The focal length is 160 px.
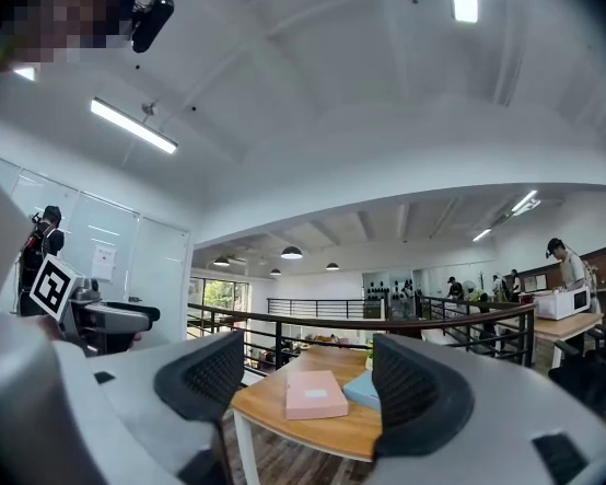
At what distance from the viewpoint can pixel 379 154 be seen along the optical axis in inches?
64.34

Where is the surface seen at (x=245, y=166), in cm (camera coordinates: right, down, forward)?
(-104.8, -138.6, 282.0)

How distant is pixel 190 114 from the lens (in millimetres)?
1846

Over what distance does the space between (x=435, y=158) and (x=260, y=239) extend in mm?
5872

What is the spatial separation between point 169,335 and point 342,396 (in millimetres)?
3135

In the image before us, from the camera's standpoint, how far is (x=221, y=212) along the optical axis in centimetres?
277.8

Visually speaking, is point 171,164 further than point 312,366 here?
Yes

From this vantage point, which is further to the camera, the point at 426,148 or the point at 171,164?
the point at 171,164

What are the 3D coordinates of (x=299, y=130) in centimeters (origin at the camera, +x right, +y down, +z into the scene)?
(-6.7, -177.1, 236.6)

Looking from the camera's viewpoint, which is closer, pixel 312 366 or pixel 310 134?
pixel 312 366

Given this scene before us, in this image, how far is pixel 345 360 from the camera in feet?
3.282

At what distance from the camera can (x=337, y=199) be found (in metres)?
1.711

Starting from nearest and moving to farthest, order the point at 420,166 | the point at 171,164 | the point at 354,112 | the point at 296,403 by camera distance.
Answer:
the point at 296,403 < the point at 420,166 < the point at 354,112 < the point at 171,164

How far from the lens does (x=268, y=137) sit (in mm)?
2501

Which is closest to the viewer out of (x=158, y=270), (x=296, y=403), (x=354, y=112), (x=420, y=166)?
(x=296, y=403)

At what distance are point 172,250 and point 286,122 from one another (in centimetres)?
287.7

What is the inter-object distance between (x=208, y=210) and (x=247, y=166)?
46.99 inches

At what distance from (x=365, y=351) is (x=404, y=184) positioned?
5.099ft

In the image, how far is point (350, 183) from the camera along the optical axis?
1695mm

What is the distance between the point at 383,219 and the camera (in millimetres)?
5217

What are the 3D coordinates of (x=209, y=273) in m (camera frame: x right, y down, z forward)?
(-3.581, 1.138, 5.790)

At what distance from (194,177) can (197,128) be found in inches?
50.52

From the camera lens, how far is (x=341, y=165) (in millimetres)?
1824
